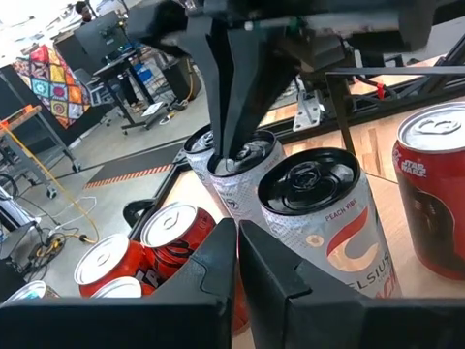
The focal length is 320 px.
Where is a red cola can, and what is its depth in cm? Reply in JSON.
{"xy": [456, 184], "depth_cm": 18.5}
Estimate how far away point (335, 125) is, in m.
0.56
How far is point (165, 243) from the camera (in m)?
0.24
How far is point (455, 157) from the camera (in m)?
0.18
